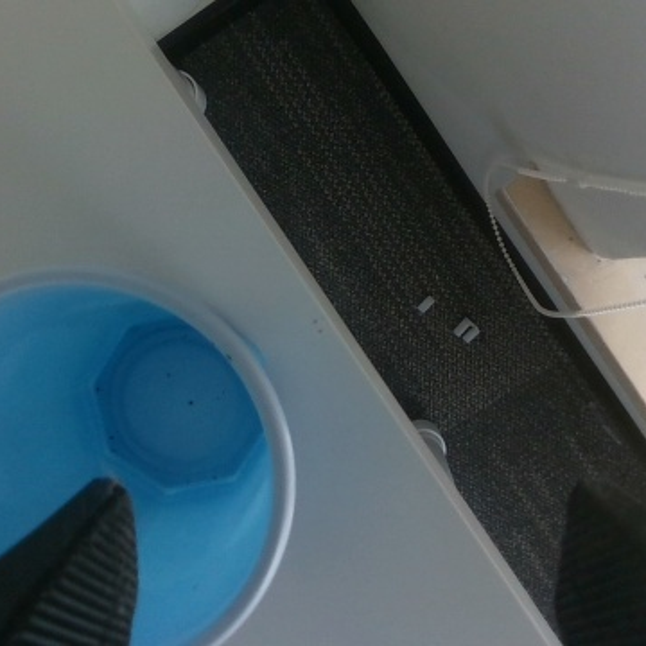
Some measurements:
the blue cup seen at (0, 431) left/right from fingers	Left 7.4 centimeters.
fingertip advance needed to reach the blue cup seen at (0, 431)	5.9 centimeters.
